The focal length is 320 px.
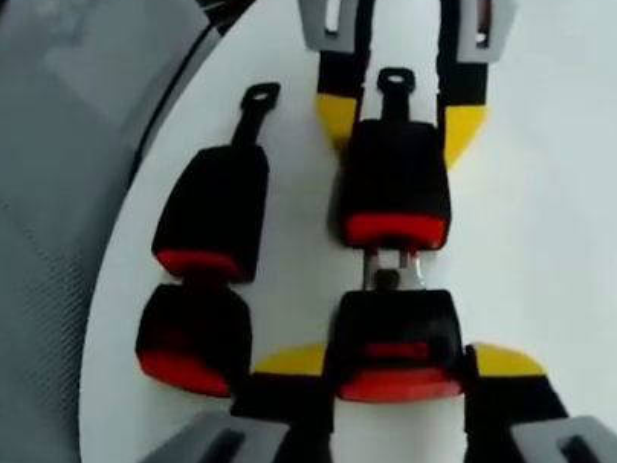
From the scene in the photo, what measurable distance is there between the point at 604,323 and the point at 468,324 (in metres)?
0.08

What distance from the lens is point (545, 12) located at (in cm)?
28.4

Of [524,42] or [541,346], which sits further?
[524,42]

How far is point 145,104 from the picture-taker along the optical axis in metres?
0.25

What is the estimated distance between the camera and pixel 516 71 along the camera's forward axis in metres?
0.22

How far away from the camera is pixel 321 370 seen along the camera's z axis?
0.314 ft

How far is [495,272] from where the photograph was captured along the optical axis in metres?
0.14

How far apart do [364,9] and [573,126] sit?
7.65 inches

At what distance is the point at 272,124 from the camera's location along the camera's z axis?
217 mm

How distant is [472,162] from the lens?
177 mm

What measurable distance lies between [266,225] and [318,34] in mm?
102

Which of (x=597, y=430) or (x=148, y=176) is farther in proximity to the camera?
(x=148, y=176)

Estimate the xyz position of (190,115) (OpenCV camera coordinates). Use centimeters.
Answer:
(-10.0, -9.0, 24.0)

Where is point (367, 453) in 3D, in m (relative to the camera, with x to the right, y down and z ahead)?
(0.019, 0.098, 0.116)

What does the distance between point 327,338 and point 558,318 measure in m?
0.12

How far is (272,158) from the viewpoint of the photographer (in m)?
0.20

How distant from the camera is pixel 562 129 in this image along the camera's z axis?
0.589ft

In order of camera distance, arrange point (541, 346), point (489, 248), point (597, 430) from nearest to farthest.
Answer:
point (597, 430), point (541, 346), point (489, 248)

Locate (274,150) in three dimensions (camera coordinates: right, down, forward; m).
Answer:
(-0.023, -0.051, 0.204)

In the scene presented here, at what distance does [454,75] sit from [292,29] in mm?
233

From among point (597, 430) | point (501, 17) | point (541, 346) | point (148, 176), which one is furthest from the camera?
point (148, 176)

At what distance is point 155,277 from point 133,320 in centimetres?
2.9

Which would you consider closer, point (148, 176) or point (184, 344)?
point (184, 344)
